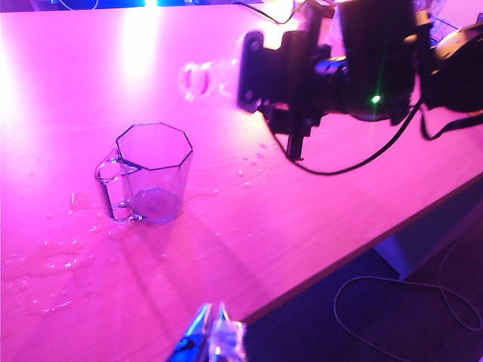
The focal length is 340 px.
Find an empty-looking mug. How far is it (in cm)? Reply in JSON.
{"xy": [152, 173], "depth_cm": 35.7}
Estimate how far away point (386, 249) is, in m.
1.517
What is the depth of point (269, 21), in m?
1.007
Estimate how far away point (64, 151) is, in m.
0.488
